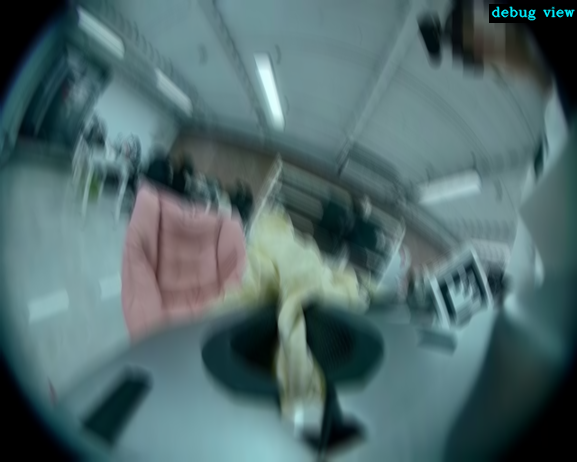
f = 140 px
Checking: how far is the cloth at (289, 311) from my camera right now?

I'd estimate 0.09 m.

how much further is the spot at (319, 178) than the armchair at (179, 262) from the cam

2.67 m behind.

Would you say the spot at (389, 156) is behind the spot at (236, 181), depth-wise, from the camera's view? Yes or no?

No.

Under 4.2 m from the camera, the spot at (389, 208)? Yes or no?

Yes.

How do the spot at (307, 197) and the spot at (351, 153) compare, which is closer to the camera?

That would be the spot at (351, 153).

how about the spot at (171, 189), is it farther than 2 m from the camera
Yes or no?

Yes.

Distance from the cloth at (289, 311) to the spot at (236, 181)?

I'd say 3.85 m.

